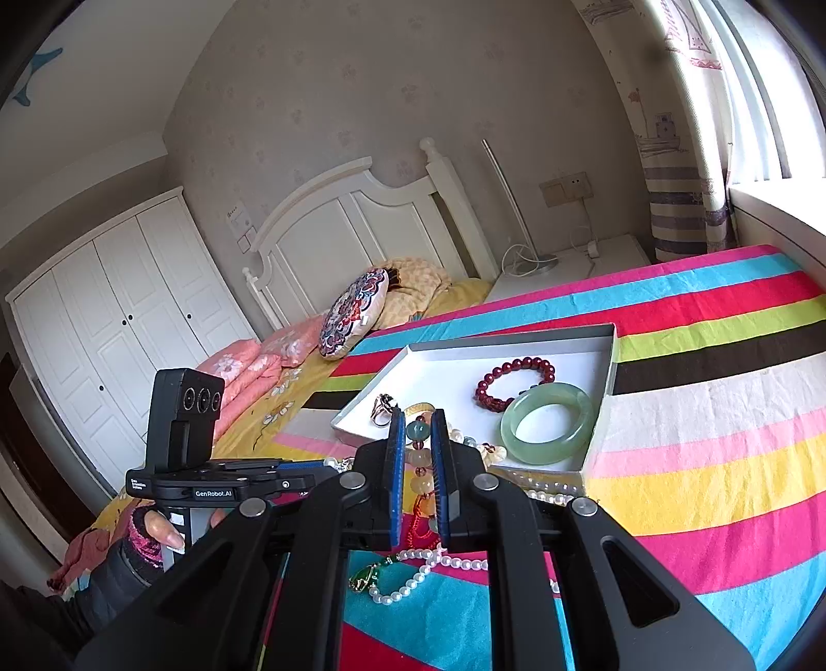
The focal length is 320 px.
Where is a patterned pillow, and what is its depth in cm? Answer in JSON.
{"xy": [354, 313], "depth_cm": 101.1}
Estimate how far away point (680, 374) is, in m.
0.205
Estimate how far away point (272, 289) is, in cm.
185.8
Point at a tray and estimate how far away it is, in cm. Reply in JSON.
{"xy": [440, 373], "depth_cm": 41.1}
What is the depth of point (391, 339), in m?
0.615
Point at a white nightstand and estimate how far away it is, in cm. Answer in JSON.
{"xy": [620, 252], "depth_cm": 77.0}
